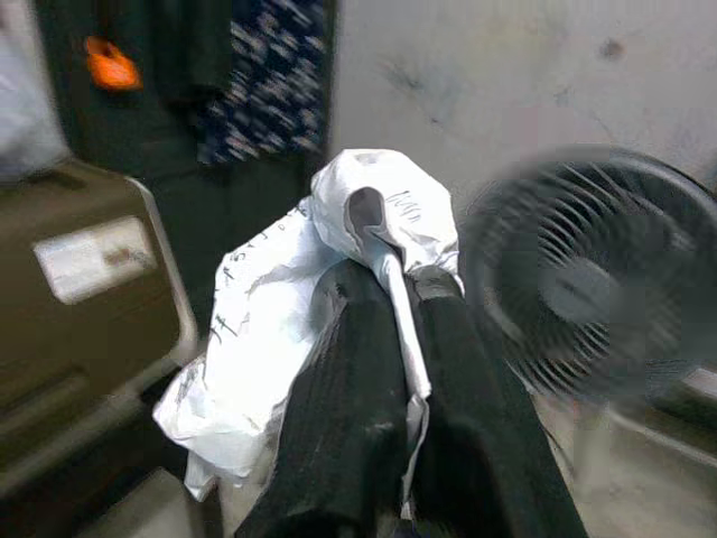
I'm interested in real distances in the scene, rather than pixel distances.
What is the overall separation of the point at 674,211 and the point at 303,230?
1.330ft

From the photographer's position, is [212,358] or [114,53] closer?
[212,358]

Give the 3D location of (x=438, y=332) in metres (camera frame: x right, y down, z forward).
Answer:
(0.012, 0.010, 0.070)

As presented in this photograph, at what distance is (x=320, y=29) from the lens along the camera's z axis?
1143 mm

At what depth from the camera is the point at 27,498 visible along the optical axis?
0.435 m

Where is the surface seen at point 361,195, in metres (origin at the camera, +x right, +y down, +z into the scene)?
(0.001, -0.014, 0.092)

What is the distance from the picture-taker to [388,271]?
3.22 inches

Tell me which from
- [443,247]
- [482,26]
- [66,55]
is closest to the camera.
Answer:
[443,247]

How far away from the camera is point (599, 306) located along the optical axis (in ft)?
1.417

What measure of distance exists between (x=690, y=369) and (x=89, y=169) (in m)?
0.623

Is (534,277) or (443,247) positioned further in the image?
(534,277)

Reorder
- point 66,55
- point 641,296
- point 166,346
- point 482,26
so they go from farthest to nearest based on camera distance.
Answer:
point 482,26
point 66,55
point 166,346
point 641,296

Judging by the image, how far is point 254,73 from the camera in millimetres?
1051

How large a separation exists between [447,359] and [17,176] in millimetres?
550

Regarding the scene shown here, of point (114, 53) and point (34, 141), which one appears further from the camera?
point (114, 53)

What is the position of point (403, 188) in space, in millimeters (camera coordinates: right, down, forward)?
(10, -16, 97)

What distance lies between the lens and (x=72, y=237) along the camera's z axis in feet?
1.334

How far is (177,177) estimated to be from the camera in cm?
101.9

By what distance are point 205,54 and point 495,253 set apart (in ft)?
2.239

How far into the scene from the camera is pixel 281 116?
1170 millimetres

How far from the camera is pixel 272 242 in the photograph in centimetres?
12.3

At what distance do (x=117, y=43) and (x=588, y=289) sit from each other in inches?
34.44

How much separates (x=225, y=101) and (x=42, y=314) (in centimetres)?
72.8
